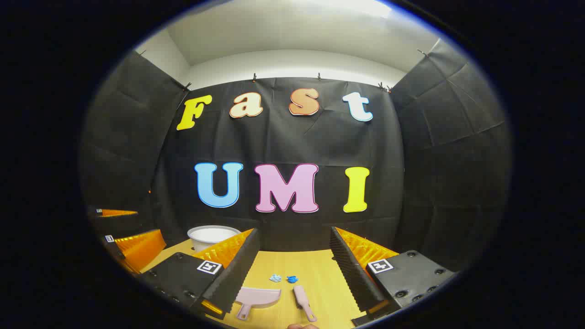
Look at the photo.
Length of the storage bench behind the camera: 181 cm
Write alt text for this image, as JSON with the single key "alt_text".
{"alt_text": "Fisheye view of a gripper over a wooden table, with colourful letters reading Fast UMI on a black backdrop"}
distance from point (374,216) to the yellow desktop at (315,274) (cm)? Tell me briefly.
The distance separating point (374,216) and the yellow desktop at (315,274) is roughly 49.8 cm.
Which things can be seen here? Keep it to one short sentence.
There are gripper jaws, a wooden table, a white round container, a pale pink dustpan and brush, small blue bits, black curtains and colourful letters.
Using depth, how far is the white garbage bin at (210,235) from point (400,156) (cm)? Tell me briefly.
The distance separating the white garbage bin at (210,235) and point (400,156) is roughly 114.8 cm.
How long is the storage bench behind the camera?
181 cm
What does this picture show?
A fisheye view past a gripper's orange and black jaws shows a light wooden table with a few small items on it, in front of black curtains decorated with large colourful letters.
